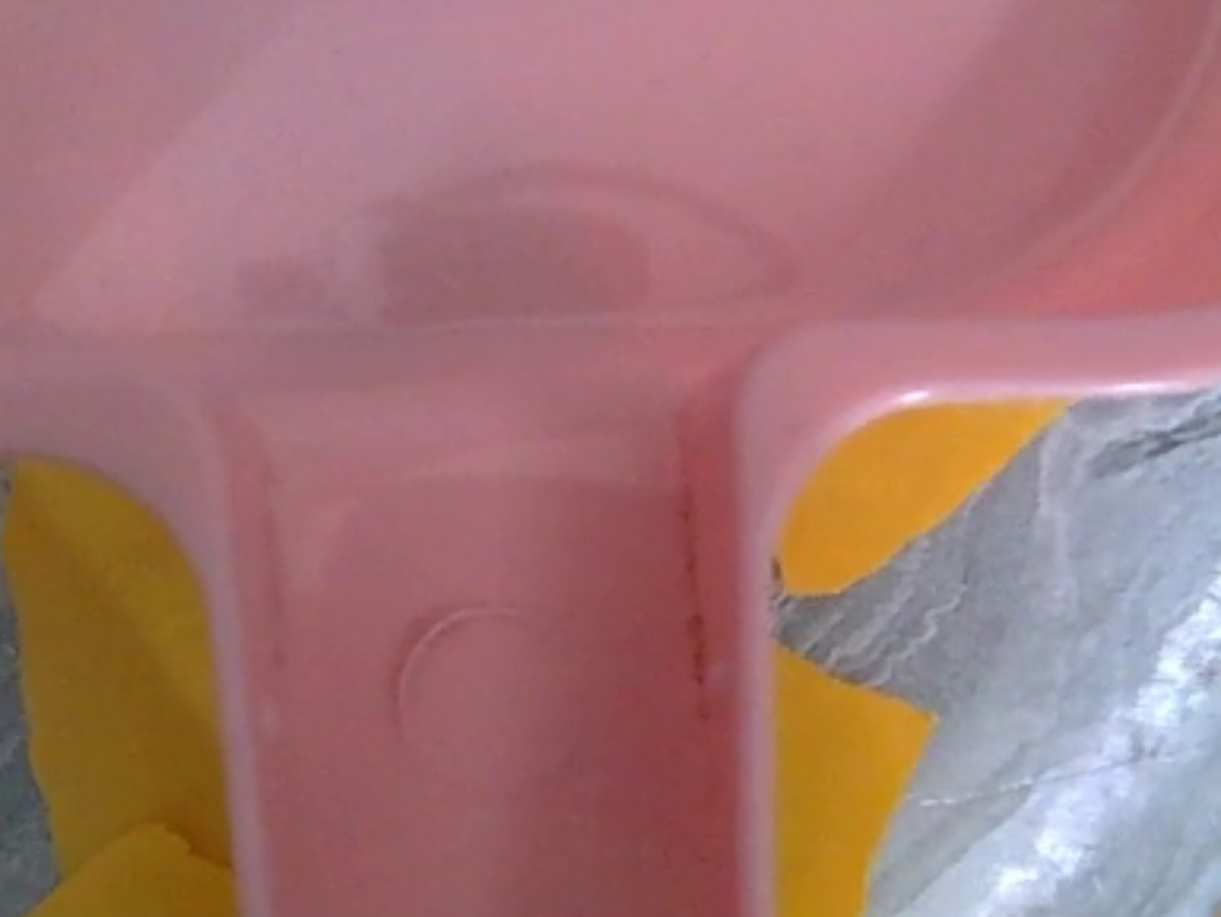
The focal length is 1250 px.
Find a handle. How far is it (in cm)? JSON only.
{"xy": [493, 629], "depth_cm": 5.8}
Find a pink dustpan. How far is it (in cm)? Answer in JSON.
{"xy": [451, 185], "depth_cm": 8.9}
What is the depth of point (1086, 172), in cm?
9.1
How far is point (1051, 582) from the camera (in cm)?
9.6
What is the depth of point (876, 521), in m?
0.092
